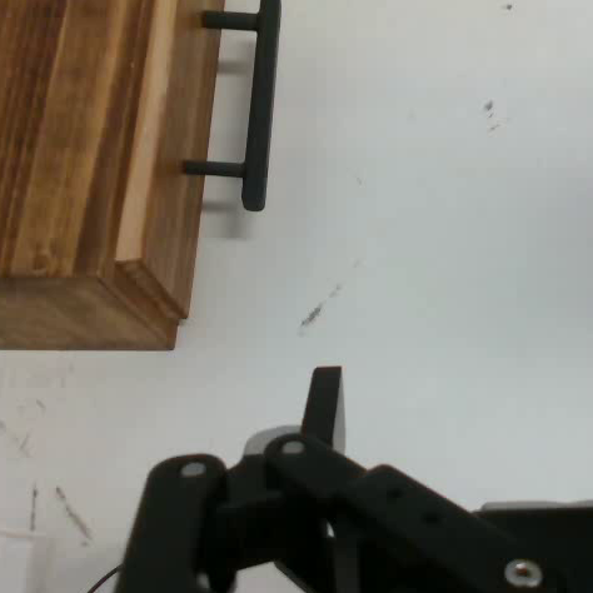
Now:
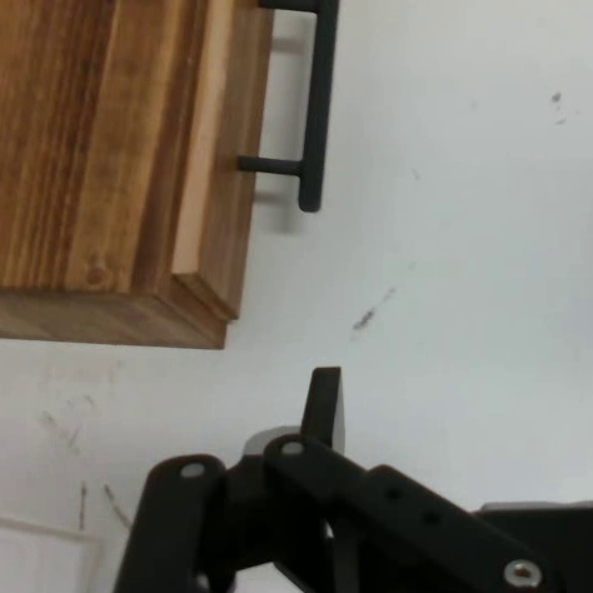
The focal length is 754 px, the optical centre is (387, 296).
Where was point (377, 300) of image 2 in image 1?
[323, 297]
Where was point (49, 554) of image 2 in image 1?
[0, 556]
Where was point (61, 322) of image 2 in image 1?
[11, 321]
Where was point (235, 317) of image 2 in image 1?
[184, 316]
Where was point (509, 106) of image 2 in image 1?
[444, 115]
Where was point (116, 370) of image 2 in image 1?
[68, 374]
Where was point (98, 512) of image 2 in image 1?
[49, 512]
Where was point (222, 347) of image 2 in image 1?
[172, 348]
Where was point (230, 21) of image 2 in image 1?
[172, 32]
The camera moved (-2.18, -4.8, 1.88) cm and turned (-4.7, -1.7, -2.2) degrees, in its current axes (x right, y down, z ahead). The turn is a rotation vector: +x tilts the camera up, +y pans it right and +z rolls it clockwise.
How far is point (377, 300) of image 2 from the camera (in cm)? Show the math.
Match in image 1: (323, 297)
Lens distortion: small
With the camera's turn undone = (323, 297) rotated by (4.7, 1.7, 2.2) degrees = (347, 233)
Shift in y = 233 - 300 = -67 px
Pixels from centre = 233 - 296 = -63 px
Depth = (focal length · move down - pixels from centre · move ahead) / shift = (754 · (-4.8) - (-63) · 1.88) / (-67) = (-3619.2 - (-118.44)) / (-67) = -3500.76 / (-67) = 52.3 cm
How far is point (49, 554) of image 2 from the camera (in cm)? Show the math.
Match in image 1: (0, 556)
Lens distortion: small
With the camera's turn undone = (0, 556) rotated by (4.7, 1.7, 2.2) degrees = (28, 471)
Shift in y = 471 - 554 = -83 px
Pixels from centre = 471 - 296 = 175 px
Depth = (focal length · move down - pixels from centre · move ahead) / shift = (754 · (-4.8) - 175 · 1.88) / (-83) = (-3619.2 - 329) / (-83) = -3948.2 / (-83) = 47.6 cm
